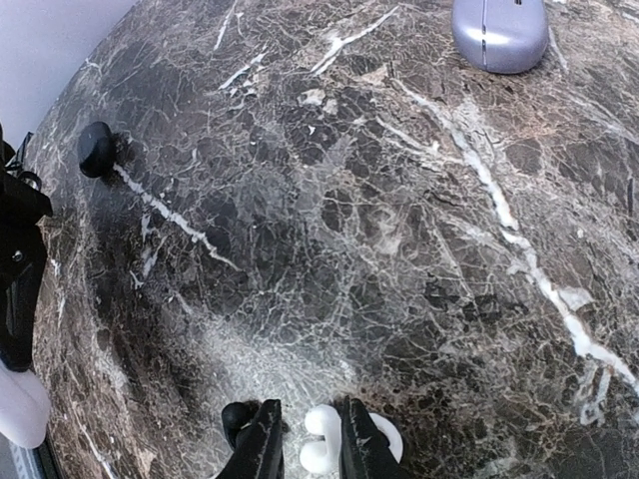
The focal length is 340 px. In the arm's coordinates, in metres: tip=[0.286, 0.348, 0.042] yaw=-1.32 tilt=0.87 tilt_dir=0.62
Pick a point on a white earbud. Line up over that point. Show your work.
White earbud: pixel (320, 459)
Where the gripper would land: (345, 401)
Error right in the image ≈ -0.007 m
Error up in the image ≈ -0.022 m
Image right, in the arm's axes = (cos(yaw), sin(yaw)) = (cos(-1.32), sin(-1.32)) = (0.248, -0.969)
Image up, in the arm's axes = (-sin(yaw), cos(yaw)) = (0.969, 0.248)
Move = error right × image right + error up × image up = -0.007 × (0.248, -0.969) + (-0.022) × (0.969, 0.248) = (-0.023, 0.001) m
Target = tip + move = (0.286, 0.348) + (-0.023, 0.001) = (0.263, 0.349) m
Distance to move = √((-0.023)² + 0.001²) = 0.023 m
Lined up before moving (within 0.02 m)? 0.023 ≥ 0.02, so no
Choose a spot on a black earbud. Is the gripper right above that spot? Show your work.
Black earbud: pixel (235, 419)
Where the gripper would land: (345, 401)
Error right in the image ≈ -0.045 m
Error up in the image ≈ -0.010 m
Image right, in the arm's axes = (cos(yaw), sin(yaw)) = (cos(-1.32), sin(-1.32)) = (0.248, -0.969)
Image up, in the arm's axes = (-sin(yaw), cos(yaw)) = (0.969, 0.248)
Move = error right × image right + error up × image up = -0.045 × (0.248, -0.969) + (-0.010) × (0.969, 0.248) = (-0.021, 0.041) m
Target = tip + move = (0.286, 0.348) + (-0.021, 0.041) = (0.265, 0.389) m
Distance to move = √((-0.021)² + 0.041²) = 0.046 m
Lined up (within 0.02 m)? 0.046 ≥ 0.02, so no
